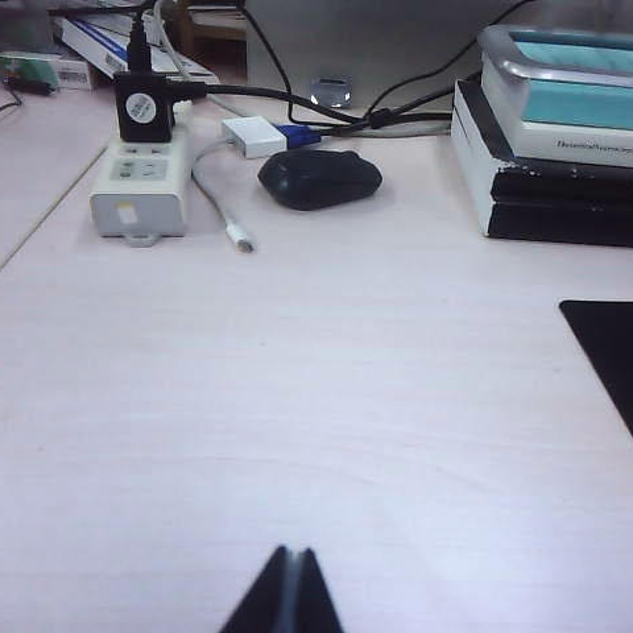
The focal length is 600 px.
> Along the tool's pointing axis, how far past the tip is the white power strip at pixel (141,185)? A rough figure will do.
It's 12 in.
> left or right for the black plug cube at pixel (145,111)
Left, I think.
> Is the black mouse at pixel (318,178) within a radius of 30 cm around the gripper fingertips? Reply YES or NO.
NO
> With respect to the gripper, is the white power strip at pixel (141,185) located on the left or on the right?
Going by the photo, left.
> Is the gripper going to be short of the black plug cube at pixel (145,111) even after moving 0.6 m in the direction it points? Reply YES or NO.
NO
